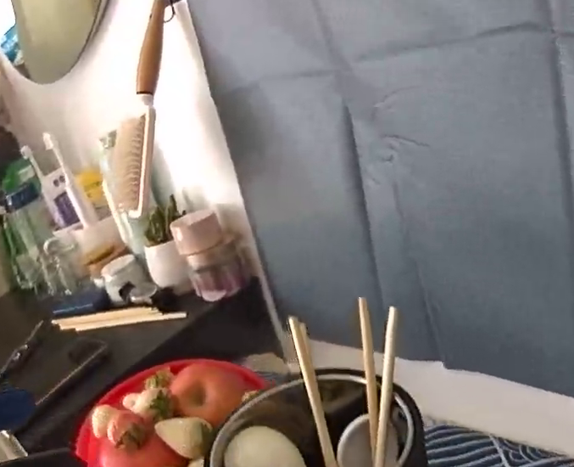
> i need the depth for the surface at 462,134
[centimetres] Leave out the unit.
38.2
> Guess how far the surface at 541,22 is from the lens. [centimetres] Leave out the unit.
30.4
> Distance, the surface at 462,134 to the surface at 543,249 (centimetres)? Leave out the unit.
10.8
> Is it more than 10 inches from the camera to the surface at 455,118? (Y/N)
Y
